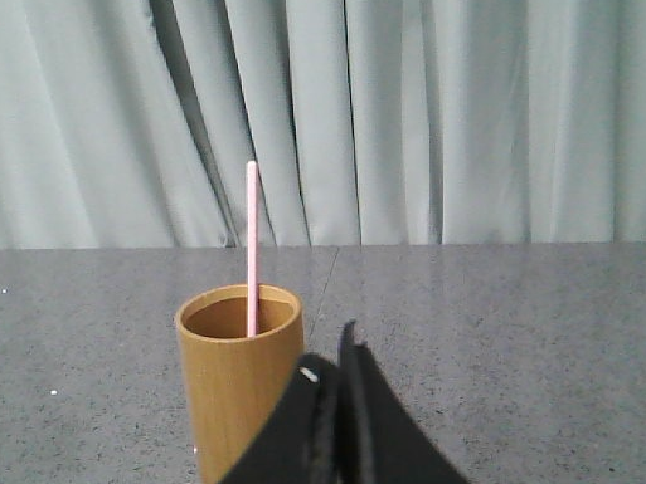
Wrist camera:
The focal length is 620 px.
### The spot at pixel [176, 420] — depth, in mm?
512 millimetres.

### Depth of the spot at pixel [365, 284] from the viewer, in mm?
726 millimetres.

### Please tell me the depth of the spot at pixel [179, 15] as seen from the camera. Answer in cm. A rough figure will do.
75 centimetres.

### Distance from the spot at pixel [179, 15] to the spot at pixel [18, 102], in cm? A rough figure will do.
28 centimetres.

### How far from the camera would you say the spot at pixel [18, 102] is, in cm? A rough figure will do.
85 centimetres.

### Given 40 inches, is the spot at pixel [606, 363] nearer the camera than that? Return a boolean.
True

